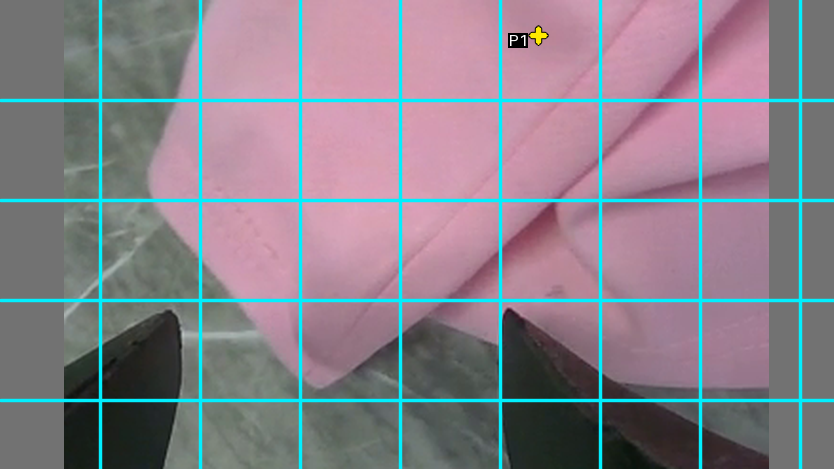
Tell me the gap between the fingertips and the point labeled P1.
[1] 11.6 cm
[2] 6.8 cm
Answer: 2
